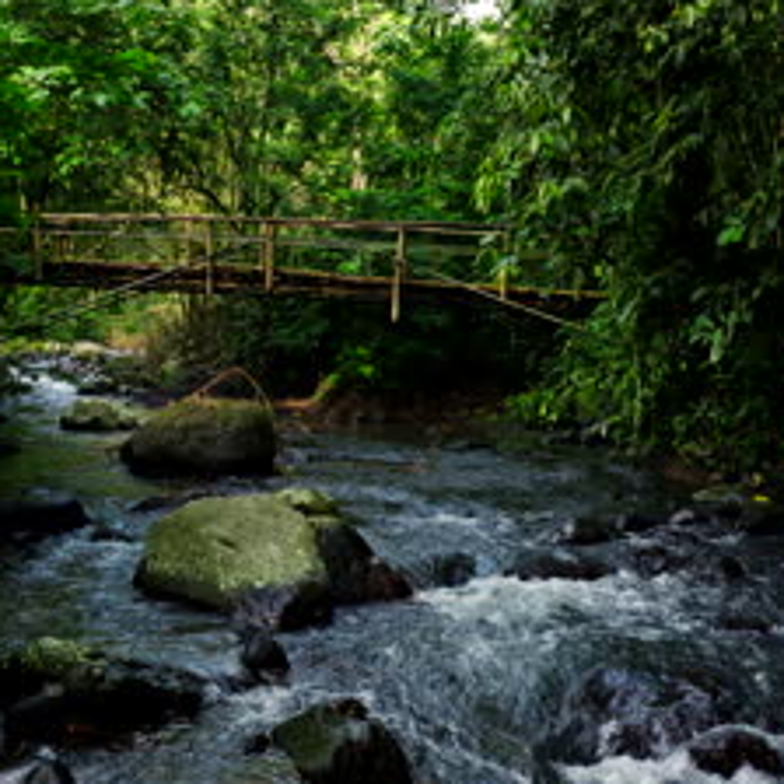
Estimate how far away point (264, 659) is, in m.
5.012
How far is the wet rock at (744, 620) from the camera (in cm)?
582.8
